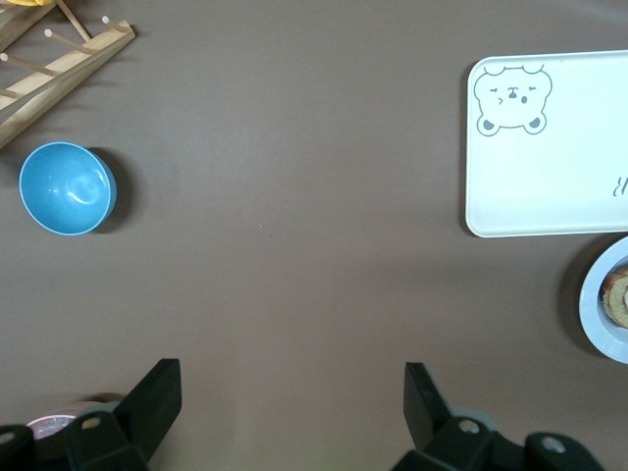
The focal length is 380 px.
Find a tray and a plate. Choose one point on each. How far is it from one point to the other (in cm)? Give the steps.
Tray: at (548, 113), depth ≈ 56.6 cm
Plate: at (609, 338), depth ≈ 59.7 cm
Gap across the image ≈ 36.5 cm
Depth gap = 59.7 - 56.6 = 3.1 cm
Distance = √(gap across the image² + depth gap²) = √(36.5² + 3.1²) = 36.6 cm
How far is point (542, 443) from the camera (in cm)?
9.8
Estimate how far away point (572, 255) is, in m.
0.605
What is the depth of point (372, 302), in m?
0.625
